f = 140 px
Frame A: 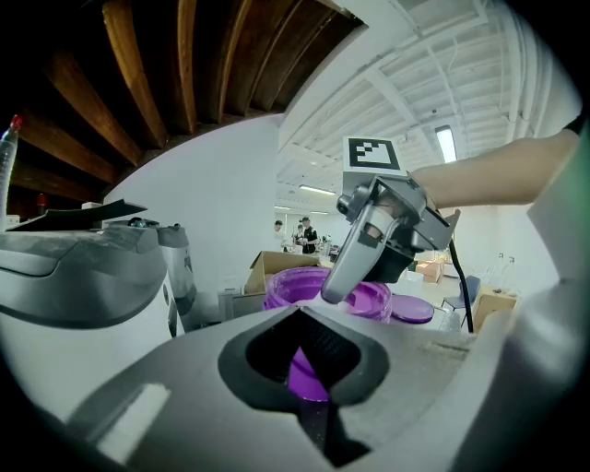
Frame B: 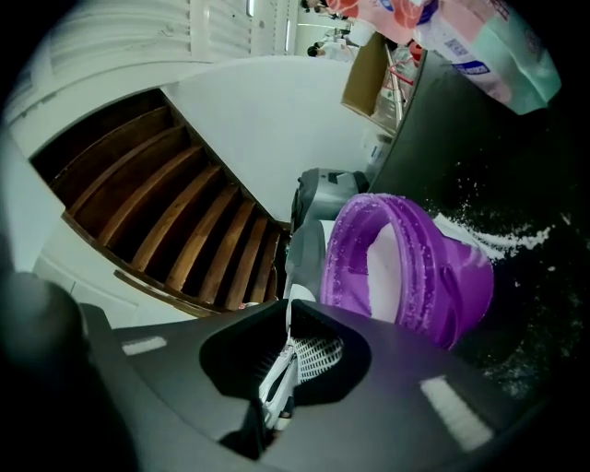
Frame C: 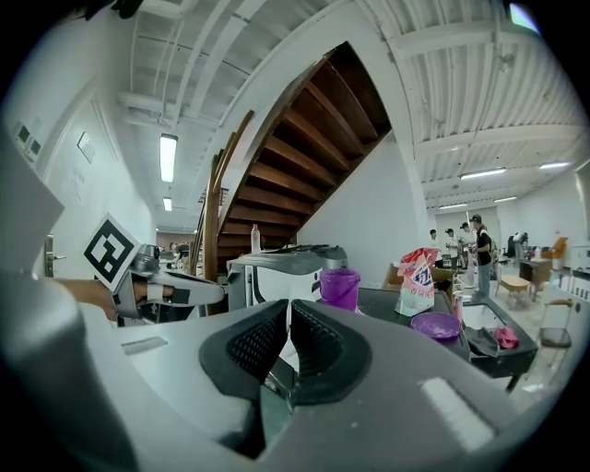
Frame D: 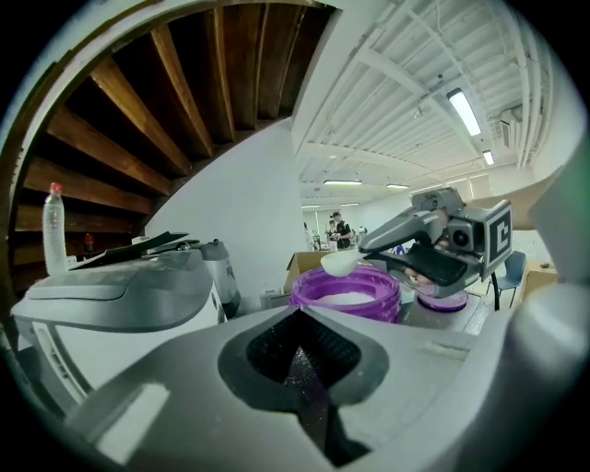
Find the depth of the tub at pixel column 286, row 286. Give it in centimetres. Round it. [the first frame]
23
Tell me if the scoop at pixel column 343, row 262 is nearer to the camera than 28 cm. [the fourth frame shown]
yes
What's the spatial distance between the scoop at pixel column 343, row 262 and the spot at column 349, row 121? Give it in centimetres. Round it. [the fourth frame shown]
230
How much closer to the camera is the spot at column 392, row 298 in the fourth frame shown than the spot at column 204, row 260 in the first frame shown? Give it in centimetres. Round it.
98
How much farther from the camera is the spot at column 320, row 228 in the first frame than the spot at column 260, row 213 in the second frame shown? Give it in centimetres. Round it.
399
